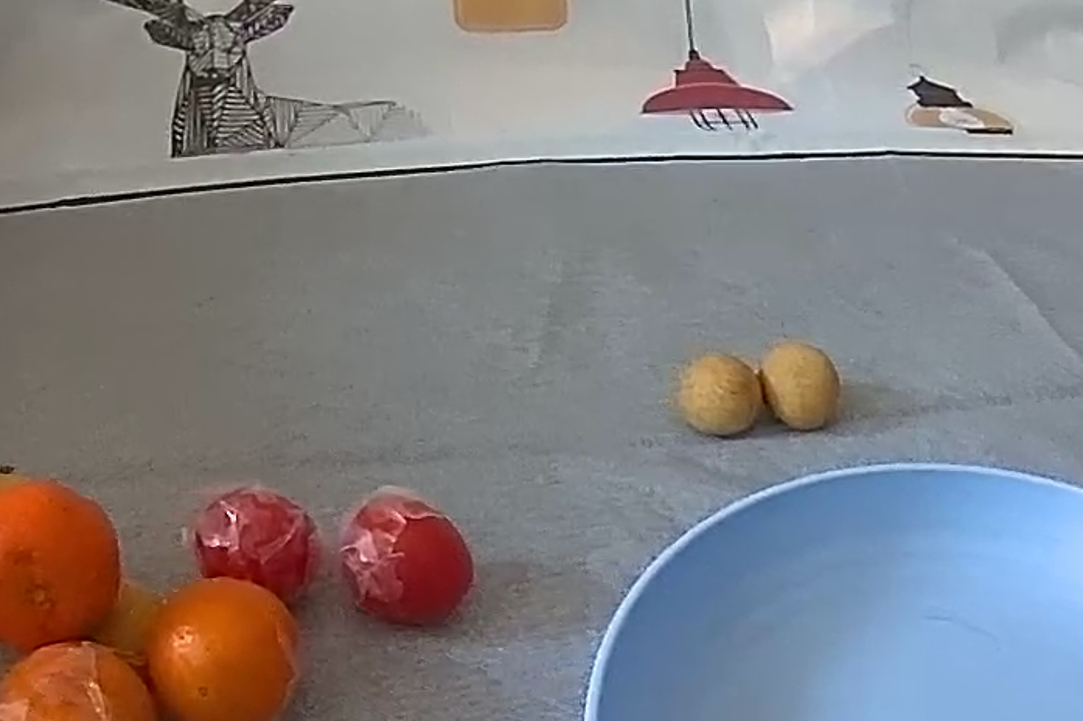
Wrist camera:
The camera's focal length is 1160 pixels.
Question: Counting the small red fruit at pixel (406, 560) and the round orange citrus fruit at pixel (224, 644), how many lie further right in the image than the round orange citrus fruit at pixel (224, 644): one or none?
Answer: one

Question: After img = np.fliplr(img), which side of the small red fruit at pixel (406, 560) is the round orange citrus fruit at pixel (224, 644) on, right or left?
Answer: right

